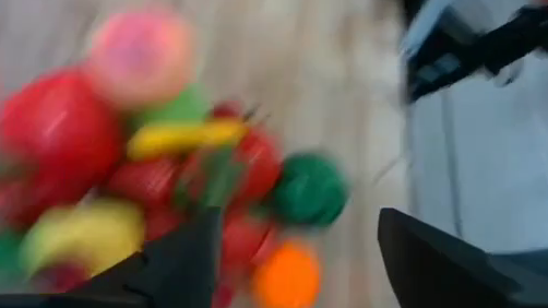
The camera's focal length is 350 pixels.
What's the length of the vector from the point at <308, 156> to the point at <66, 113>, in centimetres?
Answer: 16.3 centimetres
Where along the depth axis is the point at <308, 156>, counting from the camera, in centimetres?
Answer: 27.1 centimetres
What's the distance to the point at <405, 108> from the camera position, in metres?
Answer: 0.473 metres
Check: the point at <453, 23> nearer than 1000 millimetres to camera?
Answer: yes
